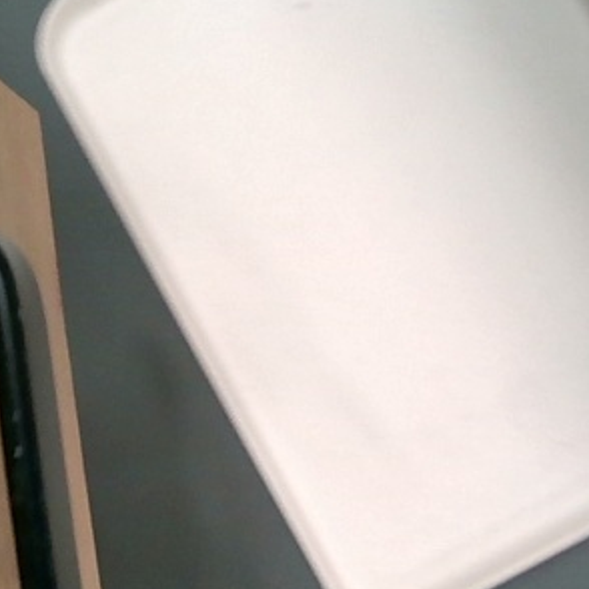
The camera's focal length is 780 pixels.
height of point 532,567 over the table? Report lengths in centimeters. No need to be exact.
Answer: Its height is 0cm.
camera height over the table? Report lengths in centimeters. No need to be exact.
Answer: The camera is at 41cm.
